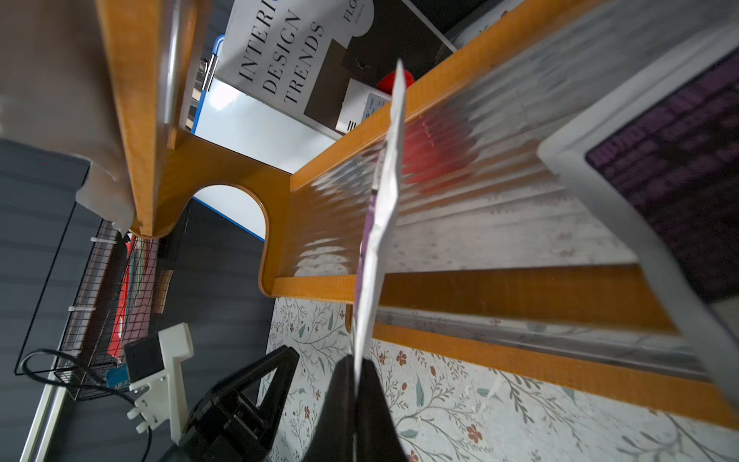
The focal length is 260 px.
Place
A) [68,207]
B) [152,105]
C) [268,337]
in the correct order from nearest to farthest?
[152,105]
[68,207]
[268,337]

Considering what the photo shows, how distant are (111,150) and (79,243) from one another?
2.053 ft

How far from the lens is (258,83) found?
28.1cm

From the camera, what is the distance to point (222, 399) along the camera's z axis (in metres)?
0.219

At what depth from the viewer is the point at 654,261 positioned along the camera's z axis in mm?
73

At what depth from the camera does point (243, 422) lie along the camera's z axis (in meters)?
0.215

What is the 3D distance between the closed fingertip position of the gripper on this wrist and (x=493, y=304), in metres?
0.063

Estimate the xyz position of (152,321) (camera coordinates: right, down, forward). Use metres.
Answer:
(-0.372, 0.161, 0.468)

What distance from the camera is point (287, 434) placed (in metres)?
0.504

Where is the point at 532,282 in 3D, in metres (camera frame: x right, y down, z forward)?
(0.068, 0.020, 0.101)

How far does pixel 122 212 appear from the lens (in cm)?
16.3

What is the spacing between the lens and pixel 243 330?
0.672 m

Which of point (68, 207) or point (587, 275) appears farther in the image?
point (68, 207)

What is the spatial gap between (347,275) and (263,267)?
14.9 cm

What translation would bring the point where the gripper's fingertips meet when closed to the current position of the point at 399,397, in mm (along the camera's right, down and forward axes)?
(51, 149, 228)

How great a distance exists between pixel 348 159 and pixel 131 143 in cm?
17.3

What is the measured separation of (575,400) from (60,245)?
0.797 meters

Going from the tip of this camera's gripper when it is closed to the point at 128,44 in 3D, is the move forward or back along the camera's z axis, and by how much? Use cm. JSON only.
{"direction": "back", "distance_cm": 4.6}

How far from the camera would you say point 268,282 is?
12.05 inches

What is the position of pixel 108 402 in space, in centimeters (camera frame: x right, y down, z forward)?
(-50.1, 33.1, 51.8)

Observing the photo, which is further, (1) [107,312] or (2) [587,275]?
(1) [107,312]

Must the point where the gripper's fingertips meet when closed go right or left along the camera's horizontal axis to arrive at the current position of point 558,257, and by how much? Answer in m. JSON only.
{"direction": "right", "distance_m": 0.073}

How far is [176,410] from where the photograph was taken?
206 millimetres

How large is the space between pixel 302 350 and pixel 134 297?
0.306m

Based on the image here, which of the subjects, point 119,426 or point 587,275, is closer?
point 587,275

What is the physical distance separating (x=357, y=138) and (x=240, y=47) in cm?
15.6

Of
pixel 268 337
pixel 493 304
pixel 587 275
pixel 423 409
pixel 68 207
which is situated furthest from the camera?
pixel 268 337
